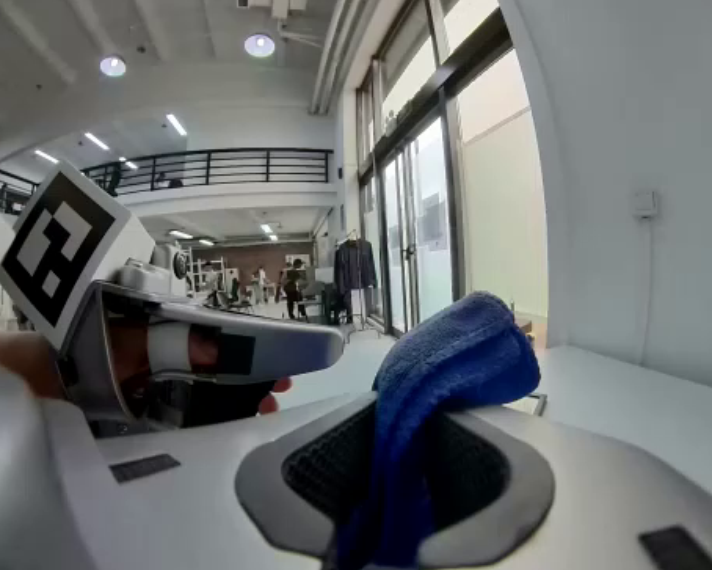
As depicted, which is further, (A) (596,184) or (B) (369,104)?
(B) (369,104)

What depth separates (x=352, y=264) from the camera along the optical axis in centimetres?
312.3

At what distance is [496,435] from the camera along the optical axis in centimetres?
5.8

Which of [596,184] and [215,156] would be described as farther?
[215,156]

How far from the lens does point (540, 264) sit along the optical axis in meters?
1.041

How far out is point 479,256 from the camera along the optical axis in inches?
60.68

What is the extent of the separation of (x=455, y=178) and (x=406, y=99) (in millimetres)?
1435

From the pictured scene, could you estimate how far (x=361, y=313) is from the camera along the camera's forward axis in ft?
12.519

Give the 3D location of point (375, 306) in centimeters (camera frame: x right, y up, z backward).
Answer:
(30.8, -35.3, -377.8)

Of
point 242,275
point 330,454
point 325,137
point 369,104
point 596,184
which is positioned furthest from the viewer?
point 242,275

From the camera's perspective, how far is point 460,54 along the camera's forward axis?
119.7 cm

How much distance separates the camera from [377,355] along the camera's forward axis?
2574 millimetres

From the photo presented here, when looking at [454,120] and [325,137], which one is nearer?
[454,120]

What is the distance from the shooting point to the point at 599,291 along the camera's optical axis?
539 millimetres

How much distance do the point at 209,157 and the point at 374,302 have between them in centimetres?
394.3

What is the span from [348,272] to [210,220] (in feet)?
10.994

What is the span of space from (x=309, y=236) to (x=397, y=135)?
3.207 m

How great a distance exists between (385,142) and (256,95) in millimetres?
3110

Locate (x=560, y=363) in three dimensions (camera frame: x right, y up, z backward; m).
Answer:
(0.618, -0.257, -0.549)

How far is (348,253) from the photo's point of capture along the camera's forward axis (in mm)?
3114

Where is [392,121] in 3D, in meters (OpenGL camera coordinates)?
(0.361, 1.860, -2.336)

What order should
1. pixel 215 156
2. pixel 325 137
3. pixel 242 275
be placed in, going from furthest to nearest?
pixel 242 275
pixel 325 137
pixel 215 156

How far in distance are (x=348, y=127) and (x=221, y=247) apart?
139.21 inches
